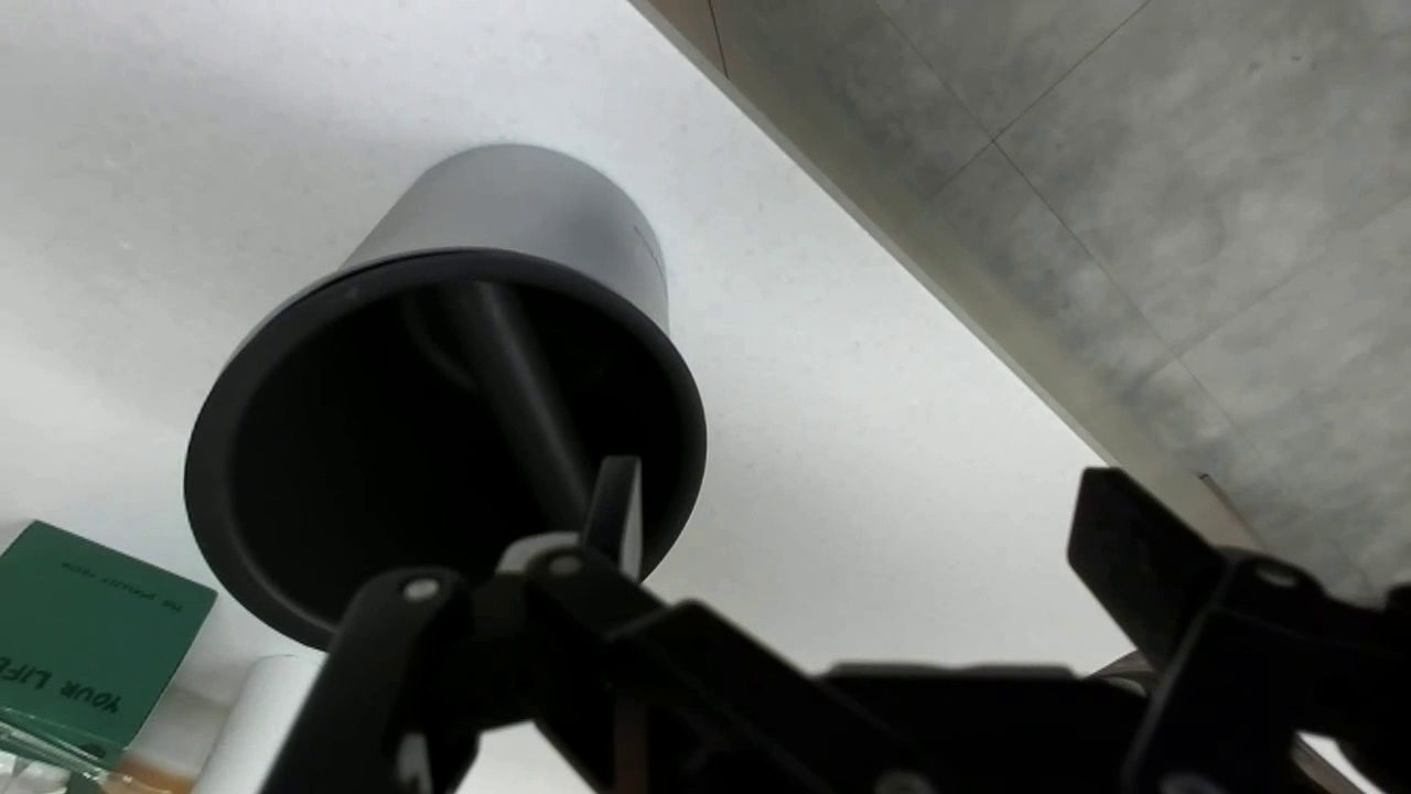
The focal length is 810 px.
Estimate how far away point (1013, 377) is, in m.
0.482
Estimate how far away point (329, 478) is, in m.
0.337
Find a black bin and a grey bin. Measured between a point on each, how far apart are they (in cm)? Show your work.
Black bin: at (364, 485), depth ≈ 35.6 cm
Grey bin: at (528, 199), depth ≈ 31.9 cm
Offset across the image ≈ 14.2 cm
Depth offset = 35.6 - 31.9 = 3.7 cm
Total distance = √(offset across the image² + depth offset²) = √(14.2² + 3.7²) = 14.7 cm
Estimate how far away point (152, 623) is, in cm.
51.4
